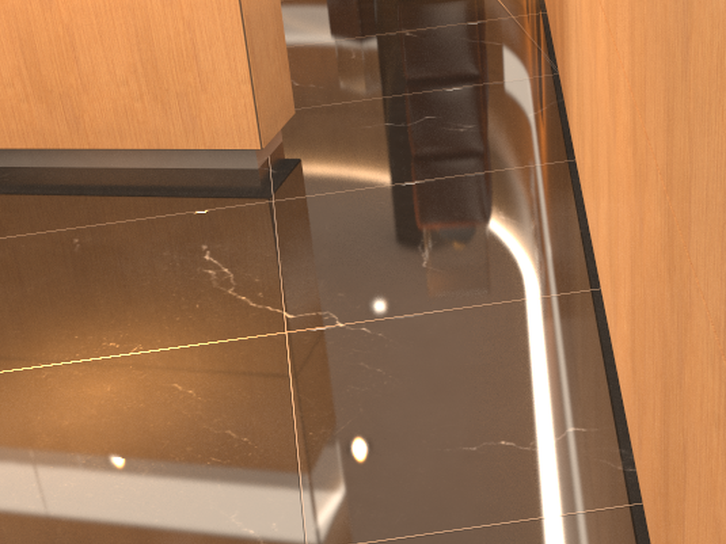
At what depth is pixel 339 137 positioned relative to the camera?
497 cm

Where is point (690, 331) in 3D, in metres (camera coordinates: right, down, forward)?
(0.47, 0.09, 1.75)

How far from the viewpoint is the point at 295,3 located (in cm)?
703

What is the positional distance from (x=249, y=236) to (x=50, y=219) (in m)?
0.85

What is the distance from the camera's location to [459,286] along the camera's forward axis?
3701 millimetres

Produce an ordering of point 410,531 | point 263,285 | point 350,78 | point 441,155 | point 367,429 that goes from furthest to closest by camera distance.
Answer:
point 350,78 > point 441,155 > point 263,285 > point 367,429 > point 410,531

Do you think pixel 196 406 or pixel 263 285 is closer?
pixel 196 406

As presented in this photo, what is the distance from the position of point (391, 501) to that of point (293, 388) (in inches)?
23.0

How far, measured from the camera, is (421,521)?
2.72 m

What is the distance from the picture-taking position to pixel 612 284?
3.00m

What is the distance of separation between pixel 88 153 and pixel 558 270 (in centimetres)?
216

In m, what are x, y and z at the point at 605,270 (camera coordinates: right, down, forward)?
(0.64, 0.00, 3.19)

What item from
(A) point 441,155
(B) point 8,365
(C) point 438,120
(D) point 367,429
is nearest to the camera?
(D) point 367,429

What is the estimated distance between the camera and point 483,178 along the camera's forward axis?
4.43m

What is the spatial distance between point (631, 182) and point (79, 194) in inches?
110

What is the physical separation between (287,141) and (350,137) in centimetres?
27

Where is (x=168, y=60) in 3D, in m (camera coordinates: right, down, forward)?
(-0.74, -0.81, 4.57)

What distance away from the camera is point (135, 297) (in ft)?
12.7

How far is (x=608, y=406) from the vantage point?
3052mm

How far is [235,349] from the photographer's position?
11.5 feet

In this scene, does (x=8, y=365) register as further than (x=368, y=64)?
No

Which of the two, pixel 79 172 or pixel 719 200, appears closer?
pixel 719 200

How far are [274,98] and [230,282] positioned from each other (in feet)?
3.70
